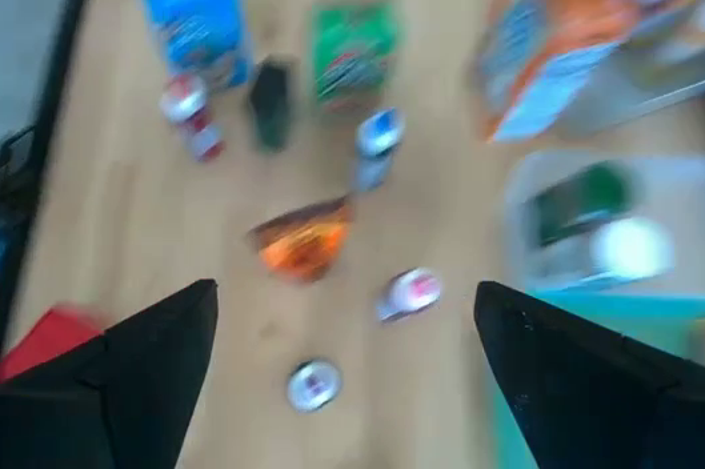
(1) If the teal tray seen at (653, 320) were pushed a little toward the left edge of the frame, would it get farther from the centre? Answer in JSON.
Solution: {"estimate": "no"}
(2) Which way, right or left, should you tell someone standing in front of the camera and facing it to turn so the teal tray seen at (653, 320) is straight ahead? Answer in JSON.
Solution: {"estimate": "left"}
